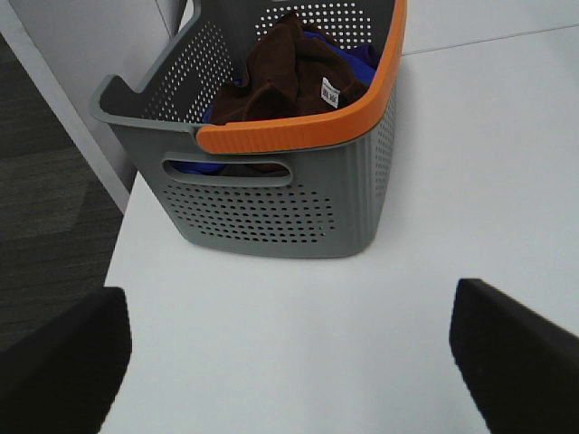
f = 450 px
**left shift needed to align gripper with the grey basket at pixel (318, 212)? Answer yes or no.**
No

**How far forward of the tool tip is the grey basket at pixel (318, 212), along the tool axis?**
~277 mm

